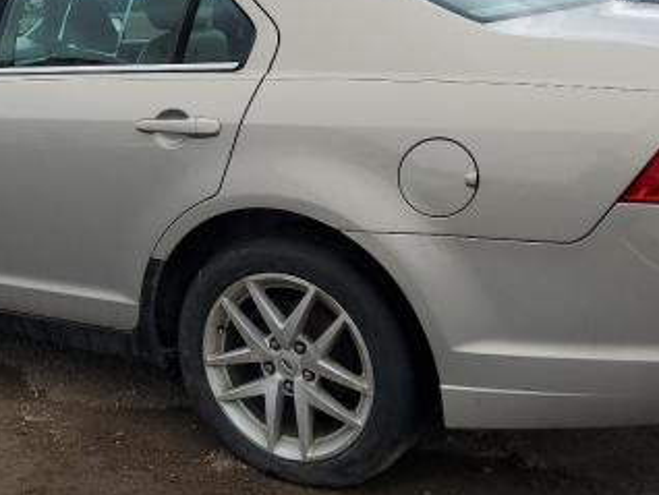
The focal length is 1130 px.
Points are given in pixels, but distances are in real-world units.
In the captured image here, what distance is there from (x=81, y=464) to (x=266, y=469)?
0.56 metres

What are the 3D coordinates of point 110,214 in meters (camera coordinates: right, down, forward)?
(-0.63, -0.09, 3.21)

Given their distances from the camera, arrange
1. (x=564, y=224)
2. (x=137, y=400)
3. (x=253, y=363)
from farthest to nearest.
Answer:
(x=137, y=400)
(x=253, y=363)
(x=564, y=224)

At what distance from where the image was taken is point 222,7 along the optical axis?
3141mm

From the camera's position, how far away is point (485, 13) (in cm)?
305

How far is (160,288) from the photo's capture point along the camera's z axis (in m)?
3.24

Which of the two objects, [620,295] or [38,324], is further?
[38,324]

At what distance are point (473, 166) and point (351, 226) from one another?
1.12ft

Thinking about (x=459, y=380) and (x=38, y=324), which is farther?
(x=38, y=324)

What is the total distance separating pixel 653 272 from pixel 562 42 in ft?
1.93

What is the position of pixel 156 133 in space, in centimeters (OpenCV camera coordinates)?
(-48, -32, 308)

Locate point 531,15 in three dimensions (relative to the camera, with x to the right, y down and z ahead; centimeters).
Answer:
(55, -64, 316)

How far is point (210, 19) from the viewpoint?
3156 mm

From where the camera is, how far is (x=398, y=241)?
9.15 feet

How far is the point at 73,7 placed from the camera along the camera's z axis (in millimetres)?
3426

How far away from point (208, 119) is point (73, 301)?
30.5 inches

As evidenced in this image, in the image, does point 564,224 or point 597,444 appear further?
point 597,444

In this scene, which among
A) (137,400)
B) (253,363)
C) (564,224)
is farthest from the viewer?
(137,400)

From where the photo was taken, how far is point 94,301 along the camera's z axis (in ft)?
11.0

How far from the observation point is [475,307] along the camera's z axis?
2.76m

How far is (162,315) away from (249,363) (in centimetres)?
31

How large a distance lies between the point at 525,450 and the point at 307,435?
698 mm

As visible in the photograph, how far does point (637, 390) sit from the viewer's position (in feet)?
8.93
